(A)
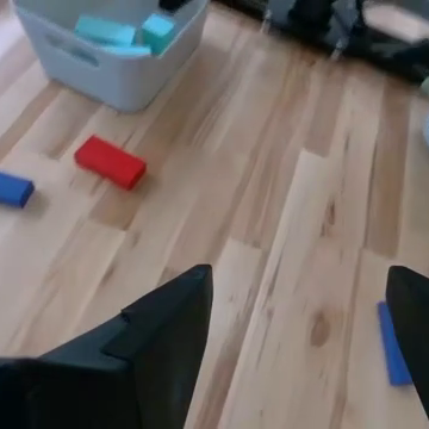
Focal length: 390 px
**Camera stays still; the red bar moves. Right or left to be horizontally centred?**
right

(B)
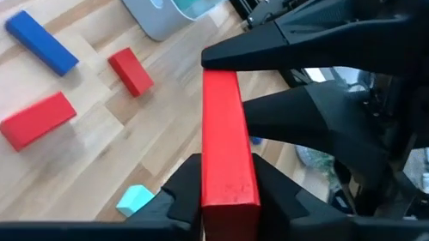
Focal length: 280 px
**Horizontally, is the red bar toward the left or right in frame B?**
left

